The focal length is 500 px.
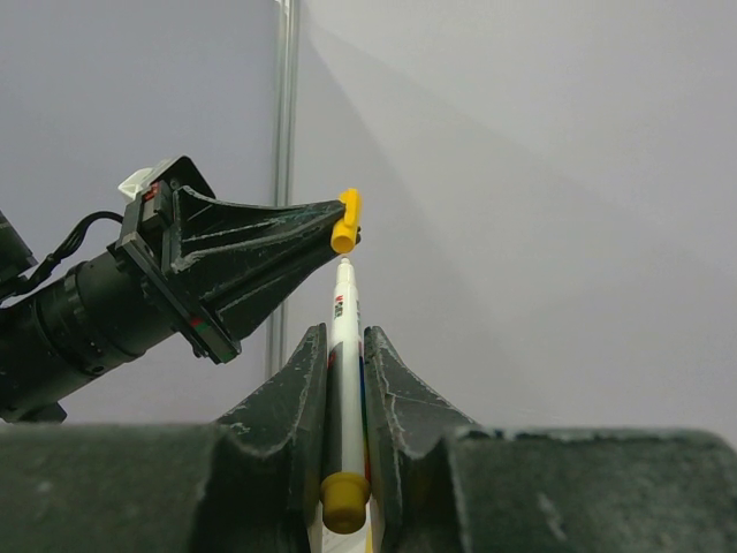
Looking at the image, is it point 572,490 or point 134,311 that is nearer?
point 572,490

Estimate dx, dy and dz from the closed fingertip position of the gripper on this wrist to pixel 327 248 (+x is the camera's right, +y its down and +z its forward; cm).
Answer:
(-1.3, -3.1, 9.2)

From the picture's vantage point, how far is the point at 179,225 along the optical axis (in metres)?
0.254

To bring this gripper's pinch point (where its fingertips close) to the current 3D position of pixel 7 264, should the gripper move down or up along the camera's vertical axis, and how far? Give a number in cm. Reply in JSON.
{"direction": "up", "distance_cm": 2.4}

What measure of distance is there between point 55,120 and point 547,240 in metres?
0.712

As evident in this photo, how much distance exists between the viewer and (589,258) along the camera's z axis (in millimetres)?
700

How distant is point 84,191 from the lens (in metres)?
0.698

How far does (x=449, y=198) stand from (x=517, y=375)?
0.295m

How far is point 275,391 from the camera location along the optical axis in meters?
0.093

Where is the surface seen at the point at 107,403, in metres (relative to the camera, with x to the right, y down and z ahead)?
(-0.392, 0.191, 0.731)

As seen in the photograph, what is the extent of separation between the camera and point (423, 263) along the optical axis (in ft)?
2.746

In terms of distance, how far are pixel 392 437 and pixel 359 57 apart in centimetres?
93.1

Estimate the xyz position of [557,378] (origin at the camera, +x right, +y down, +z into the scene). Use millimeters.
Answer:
(273, 147, 725)

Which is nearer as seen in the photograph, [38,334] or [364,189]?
[38,334]

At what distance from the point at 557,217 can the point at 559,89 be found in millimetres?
183

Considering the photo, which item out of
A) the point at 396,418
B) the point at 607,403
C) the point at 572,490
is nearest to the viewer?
the point at 572,490

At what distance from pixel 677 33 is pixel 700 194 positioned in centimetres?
20.7

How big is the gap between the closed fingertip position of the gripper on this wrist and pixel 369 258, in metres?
0.748

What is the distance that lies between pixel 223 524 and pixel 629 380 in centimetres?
74.2

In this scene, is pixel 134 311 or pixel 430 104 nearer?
pixel 134 311

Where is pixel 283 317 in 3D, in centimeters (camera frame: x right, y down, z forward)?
(-16.9, 8.2, 99.1)

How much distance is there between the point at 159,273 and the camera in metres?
0.224

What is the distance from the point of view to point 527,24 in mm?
740

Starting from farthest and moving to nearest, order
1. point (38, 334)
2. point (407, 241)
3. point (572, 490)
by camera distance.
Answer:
point (407, 241) → point (38, 334) → point (572, 490)

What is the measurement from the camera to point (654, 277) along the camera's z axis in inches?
25.89

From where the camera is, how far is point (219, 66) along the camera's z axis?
34.82 inches

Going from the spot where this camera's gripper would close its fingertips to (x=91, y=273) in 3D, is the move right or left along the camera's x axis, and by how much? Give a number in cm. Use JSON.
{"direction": "left", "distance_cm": 13.5}
